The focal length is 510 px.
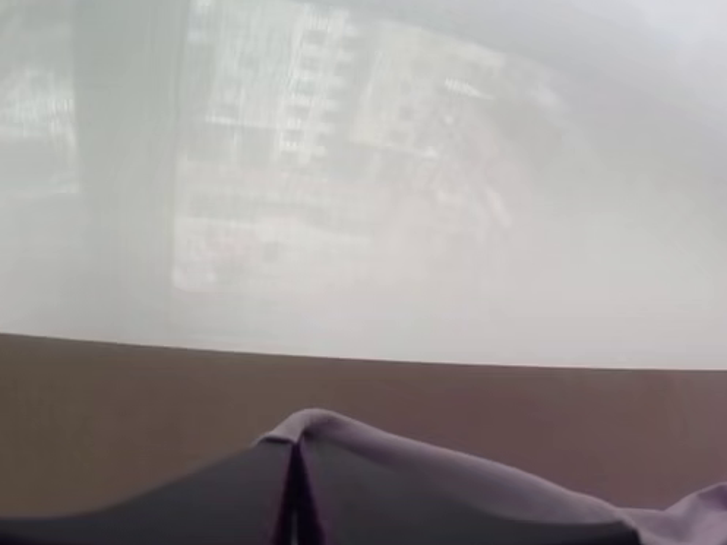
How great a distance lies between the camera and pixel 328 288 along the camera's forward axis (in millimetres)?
471

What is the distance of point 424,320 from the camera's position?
525mm

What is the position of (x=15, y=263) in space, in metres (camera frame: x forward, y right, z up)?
(0.367, -0.303, 0.014)

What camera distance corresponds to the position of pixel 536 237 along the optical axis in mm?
482

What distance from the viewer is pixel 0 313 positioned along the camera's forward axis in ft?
1.288

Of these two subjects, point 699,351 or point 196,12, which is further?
point 699,351

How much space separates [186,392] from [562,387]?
0.227 m

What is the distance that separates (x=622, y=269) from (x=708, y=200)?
14.8 cm

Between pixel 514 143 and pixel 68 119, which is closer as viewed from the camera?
pixel 68 119

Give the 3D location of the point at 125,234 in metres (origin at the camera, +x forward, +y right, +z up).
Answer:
(0.384, -0.195, 0.034)

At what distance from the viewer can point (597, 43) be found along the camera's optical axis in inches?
14.51

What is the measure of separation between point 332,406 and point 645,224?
17.18 inches

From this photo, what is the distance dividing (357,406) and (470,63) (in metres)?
0.269

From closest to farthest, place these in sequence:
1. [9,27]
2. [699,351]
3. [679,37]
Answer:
[9,27] → [679,37] → [699,351]

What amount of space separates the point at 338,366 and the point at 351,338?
25.5 centimetres

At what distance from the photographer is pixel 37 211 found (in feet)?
1.130

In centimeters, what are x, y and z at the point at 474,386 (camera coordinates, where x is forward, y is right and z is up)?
(28.0, 6.5, -6.4)

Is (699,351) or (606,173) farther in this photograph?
(699,351)

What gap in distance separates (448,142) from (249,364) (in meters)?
0.252

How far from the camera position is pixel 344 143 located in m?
0.383

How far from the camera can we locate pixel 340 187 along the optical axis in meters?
0.407

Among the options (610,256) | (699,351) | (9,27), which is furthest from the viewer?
(699,351)

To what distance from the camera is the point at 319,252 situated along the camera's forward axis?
0.443 m
